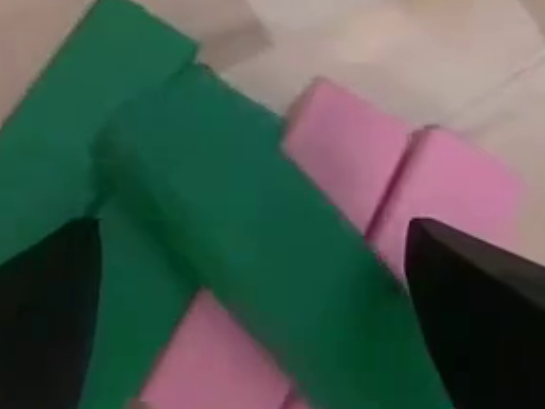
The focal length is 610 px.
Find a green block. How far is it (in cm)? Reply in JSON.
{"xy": [212, 185], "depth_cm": 11.5}
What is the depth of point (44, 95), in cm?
12.1
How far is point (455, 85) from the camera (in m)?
0.156
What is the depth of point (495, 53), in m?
0.160
